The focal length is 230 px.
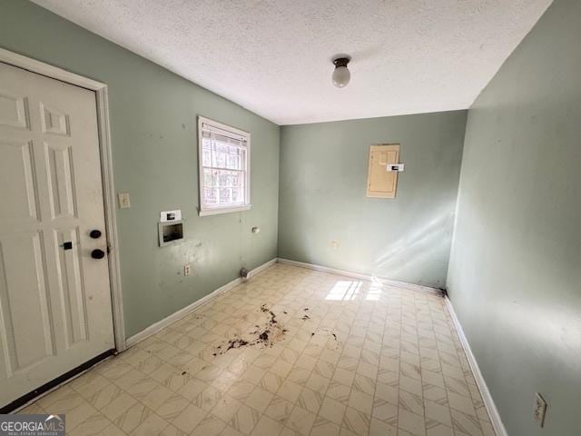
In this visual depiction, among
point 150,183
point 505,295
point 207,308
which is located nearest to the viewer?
point 505,295

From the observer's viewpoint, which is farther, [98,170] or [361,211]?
[361,211]

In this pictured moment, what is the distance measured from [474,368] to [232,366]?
1882mm

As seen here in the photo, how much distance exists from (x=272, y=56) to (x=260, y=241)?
2.53m

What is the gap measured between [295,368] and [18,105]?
245cm

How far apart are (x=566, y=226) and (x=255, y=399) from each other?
1.90 m

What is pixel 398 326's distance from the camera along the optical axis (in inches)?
94.0

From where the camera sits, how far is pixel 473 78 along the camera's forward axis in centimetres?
203

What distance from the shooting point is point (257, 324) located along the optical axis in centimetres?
234

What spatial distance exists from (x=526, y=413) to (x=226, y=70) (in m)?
2.99

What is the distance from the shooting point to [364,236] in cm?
348

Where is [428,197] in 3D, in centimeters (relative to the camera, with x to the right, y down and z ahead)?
(184, -27, 307)

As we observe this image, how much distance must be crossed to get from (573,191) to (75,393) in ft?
9.61

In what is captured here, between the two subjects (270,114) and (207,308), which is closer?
(207,308)

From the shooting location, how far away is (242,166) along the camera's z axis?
3152mm

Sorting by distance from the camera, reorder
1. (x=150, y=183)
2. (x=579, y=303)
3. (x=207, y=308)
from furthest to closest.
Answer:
(x=207, y=308), (x=150, y=183), (x=579, y=303)

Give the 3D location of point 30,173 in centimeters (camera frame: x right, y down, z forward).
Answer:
(-155, -26, 137)

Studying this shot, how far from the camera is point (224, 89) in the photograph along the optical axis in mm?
2463

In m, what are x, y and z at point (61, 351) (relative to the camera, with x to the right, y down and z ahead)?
(-1.56, 0.91, 1.57)

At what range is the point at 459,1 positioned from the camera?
1.21 metres

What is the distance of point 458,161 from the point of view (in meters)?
2.88

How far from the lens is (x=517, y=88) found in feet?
4.96

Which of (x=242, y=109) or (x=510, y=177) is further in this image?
(x=242, y=109)
